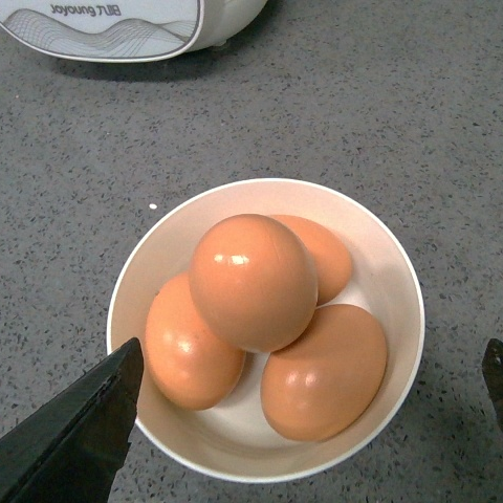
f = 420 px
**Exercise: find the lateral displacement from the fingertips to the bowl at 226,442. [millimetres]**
left: 25

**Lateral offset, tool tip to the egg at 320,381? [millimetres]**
right: 9

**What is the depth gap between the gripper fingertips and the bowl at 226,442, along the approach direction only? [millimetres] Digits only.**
29

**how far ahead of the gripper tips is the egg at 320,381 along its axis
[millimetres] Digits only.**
28

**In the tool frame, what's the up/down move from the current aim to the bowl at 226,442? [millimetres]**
down: 75

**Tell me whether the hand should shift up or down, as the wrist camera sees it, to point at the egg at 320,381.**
down

